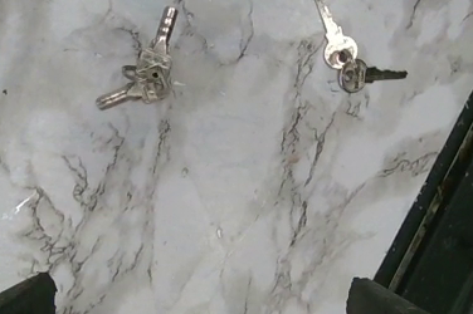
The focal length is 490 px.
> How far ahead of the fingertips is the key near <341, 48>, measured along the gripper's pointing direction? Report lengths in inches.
7.4
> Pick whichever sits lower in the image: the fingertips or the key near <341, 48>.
the fingertips
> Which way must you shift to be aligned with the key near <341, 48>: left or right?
right
